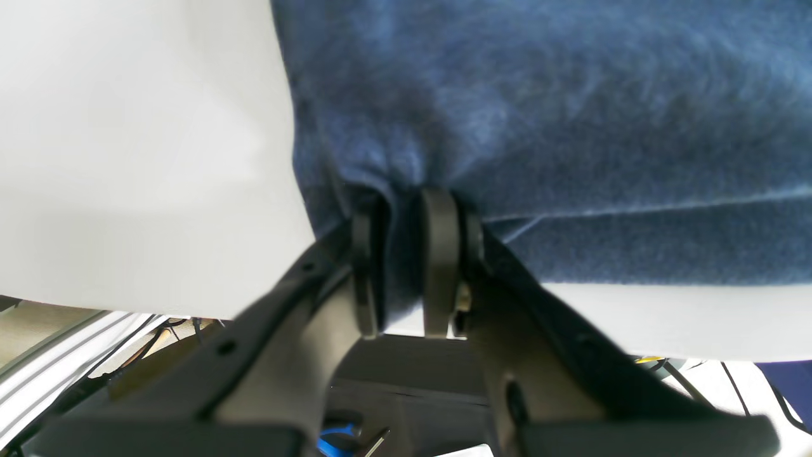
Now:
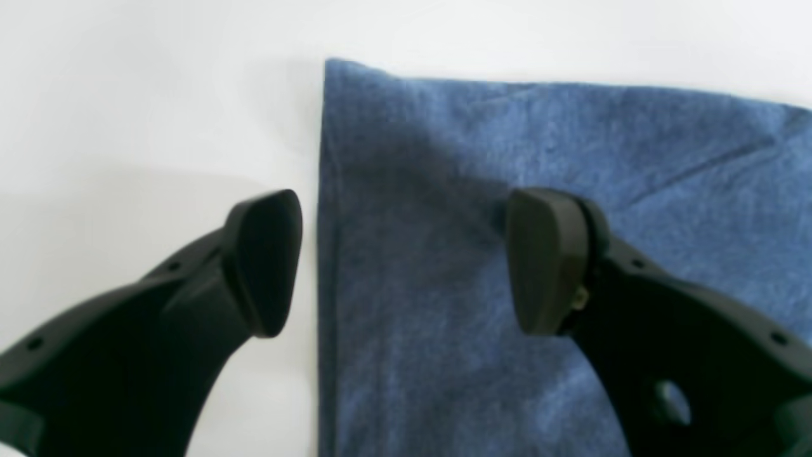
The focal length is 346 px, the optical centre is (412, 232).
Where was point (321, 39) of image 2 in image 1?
out of view
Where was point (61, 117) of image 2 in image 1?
out of view
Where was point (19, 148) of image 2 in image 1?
out of view
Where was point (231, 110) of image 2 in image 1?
out of view
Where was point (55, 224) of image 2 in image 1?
out of view
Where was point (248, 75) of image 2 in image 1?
out of view
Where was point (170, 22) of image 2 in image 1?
out of view
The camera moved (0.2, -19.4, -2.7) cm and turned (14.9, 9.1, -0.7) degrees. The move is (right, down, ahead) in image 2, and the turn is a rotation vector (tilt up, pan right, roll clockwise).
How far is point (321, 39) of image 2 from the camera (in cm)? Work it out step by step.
Same point in image 1: out of view, so can't triangulate
Estimated depth ≈ 12.9 cm
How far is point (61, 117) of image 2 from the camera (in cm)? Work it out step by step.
Same point in image 1: out of view, so can't triangulate
Estimated depth ≈ 12.6 cm
